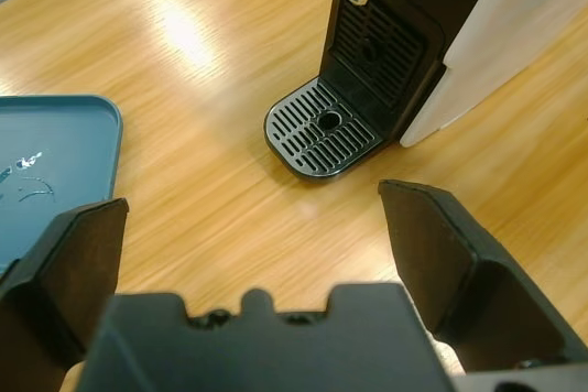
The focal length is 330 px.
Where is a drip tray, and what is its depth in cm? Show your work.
Pixel: (316, 134)
Opposite edges: (282, 99), (349, 167)
Size in the image = sqrt((349 - 282)^2 + (167 - 99)^2) = 95 px
Real size: about 8.2 cm
Distance from the camera = focal length * real size / size in the image = 330 * 8.2 / 95 = 28.5 cm
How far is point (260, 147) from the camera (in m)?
0.296
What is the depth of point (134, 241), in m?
0.272
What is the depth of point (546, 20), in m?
0.218
